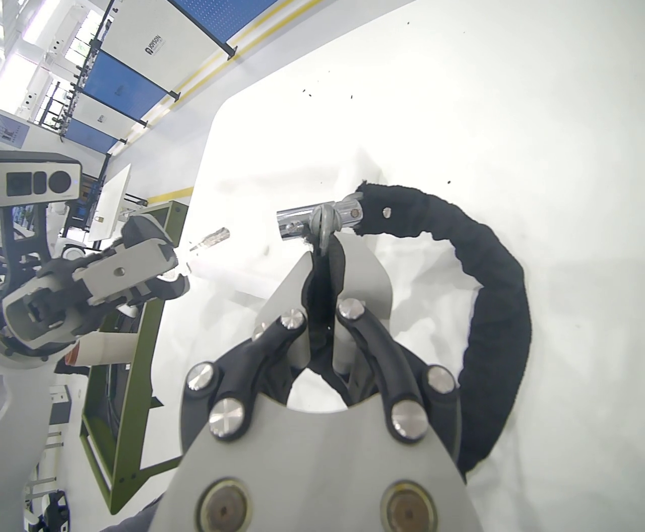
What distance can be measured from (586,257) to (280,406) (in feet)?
0.674

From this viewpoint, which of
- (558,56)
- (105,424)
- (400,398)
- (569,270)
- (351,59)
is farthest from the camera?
(105,424)

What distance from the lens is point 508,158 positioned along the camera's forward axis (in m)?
0.185

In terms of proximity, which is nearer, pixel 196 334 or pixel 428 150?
pixel 428 150

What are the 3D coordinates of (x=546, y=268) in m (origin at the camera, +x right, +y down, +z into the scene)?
(0.153, 0.008, 0.158)

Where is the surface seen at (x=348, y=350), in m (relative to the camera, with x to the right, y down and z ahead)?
(0.009, 0.032, 0.083)

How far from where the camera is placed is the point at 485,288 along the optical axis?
0.169 metres

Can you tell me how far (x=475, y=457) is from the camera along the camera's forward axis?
14.9 centimetres

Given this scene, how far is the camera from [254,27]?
2575mm

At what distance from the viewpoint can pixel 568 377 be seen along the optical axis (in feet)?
0.460

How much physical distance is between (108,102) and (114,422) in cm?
500.3

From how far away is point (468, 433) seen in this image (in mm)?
151

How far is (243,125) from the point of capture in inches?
17.06

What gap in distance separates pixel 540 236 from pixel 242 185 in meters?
0.326

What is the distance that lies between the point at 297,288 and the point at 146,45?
4.244m

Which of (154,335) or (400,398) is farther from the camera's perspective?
(154,335)

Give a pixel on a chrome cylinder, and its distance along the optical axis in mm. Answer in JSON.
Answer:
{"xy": [297, 218], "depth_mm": 136}

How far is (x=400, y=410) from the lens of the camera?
5.7 centimetres
